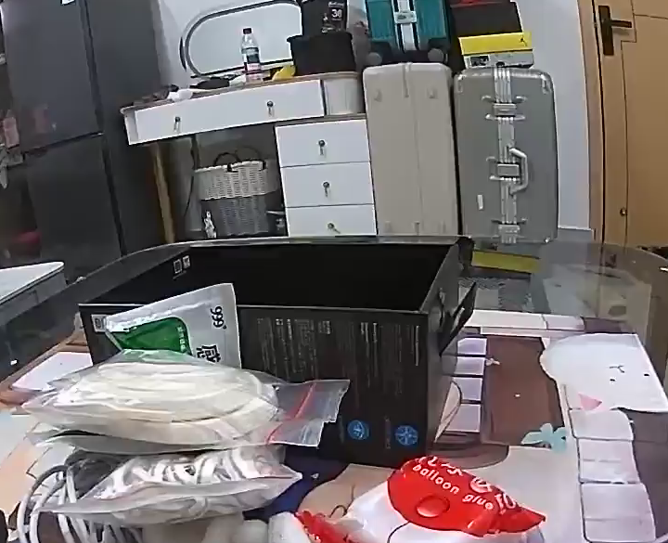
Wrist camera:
* **the point at (199, 144) distance from viewpoint:** 9 feet.
* **the point at (415, 17) depth estimate:** 6 feet.
* **the point at (474, 195) ↔ the point at (206, 394) distance:** 6 feet.
* **which farther the point at (302, 362) vs the point at (474, 195):** The point at (474, 195).
